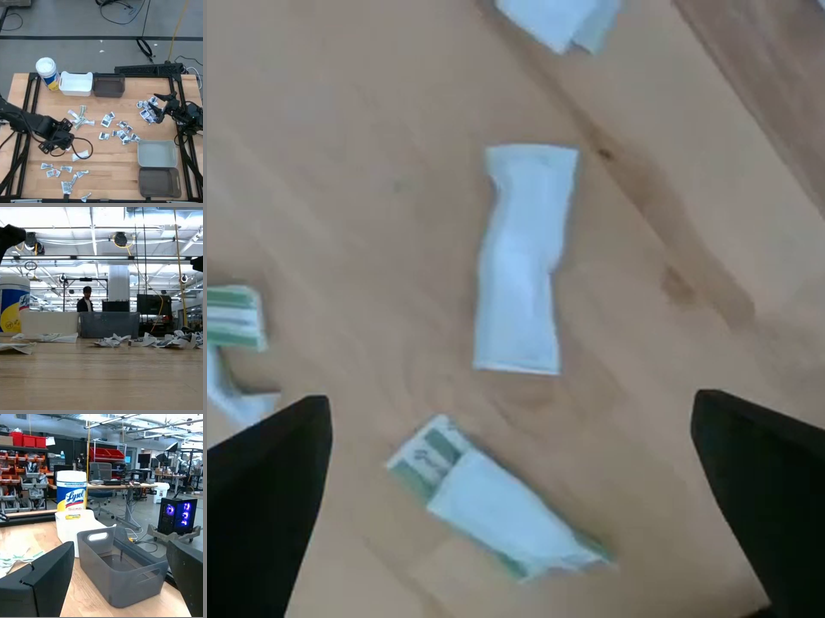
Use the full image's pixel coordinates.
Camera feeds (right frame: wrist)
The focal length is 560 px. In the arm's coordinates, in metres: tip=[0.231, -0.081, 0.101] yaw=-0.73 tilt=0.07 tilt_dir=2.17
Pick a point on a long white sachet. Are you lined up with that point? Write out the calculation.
Long white sachet: at (522, 258)
Going straight down, the gripper lands at: (505, 274)
Offset right in the image ≈ 0.007 m
Offset up in the image ≈ 0.006 m
Image right, in the arm's axes = (cos(yaw), sin(yaw)) = (cos(-0.73), sin(-0.73)) = (0.745, -0.667)
Image up, in the arm's axes = (-sin(yaw), cos(yaw)) = (0.667, 0.745)
Move = offset right · image right + offset up · image up = 0.007 · (0.745, -0.667) + 0.006 · (0.667, 0.745) = (0.009, 0.000) m
Target = tip + move = (0.231, -0.081) + (0.009, 0.000) = (0.240, -0.081) m
Distance to move = √(0.009² + 0.000²) = 0.009 m
Lined up (within 0.02 m)? 0.009 < 0.02, so yes
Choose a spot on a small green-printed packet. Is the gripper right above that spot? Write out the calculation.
Small green-printed packet: at (431, 457)
Going straight down, the gripper lands at: (505, 274)
Offset right in the image ≈ -0.030 m
Offset up in the image ≈ -0.085 m
Image right, in the arm's axes = (cos(yaw), sin(yaw)) = (cos(-0.73), sin(-0.73)) = (0.745, -0.667)
Image up, in the arm's axes = (-sin(yaw), cos(yaw)) = (0.667, 0.745)
Move = offset right · image right + offset up · image up = -0.030 · (0.745, -0.667) + (-0.085) · (0.667, 0.745) = (-0.079, -0.043) m
Target = tip + move = (0.231, -0.081) + (-0.079, -0.043) = (0.152, -0.124) m
Distance to move = √((-0.079)² + (-0.043)²) = 0.090 m
Lined up (within 0.02 m)? 0.090 ≥ 0.02, so no
